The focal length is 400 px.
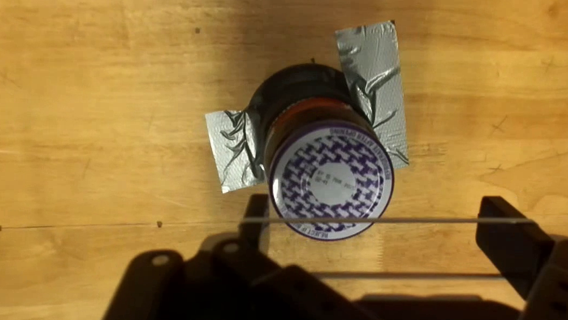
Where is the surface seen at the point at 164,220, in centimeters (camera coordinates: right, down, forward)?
(-10.5, 5.4, 35.5)

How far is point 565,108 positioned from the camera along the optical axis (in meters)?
0.335

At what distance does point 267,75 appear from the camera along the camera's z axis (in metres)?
0.319

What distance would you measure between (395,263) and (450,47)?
202 millimetres

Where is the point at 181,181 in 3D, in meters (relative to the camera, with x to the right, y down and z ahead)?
(-0.087, 0.018, 0.343)

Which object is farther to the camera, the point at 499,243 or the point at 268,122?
the point at 268,122

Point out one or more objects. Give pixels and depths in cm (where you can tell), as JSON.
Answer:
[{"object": "lid", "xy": [332, 181], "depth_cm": 20.4}, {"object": "band", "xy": [428, 220]}]

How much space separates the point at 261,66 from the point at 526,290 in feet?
0.799

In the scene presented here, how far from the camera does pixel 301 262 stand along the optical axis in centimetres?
37.3

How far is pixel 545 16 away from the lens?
1.021 ft

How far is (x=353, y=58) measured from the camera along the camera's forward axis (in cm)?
31.6

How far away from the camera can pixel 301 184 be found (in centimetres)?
20.3

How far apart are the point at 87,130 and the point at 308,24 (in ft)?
0.647

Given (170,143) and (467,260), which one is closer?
(170,143)

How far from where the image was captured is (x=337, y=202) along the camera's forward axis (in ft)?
0.680

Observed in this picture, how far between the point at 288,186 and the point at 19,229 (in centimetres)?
27.8

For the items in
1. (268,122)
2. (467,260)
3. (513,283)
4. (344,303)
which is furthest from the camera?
(467,260)

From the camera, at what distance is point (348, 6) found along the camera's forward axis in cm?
30.5
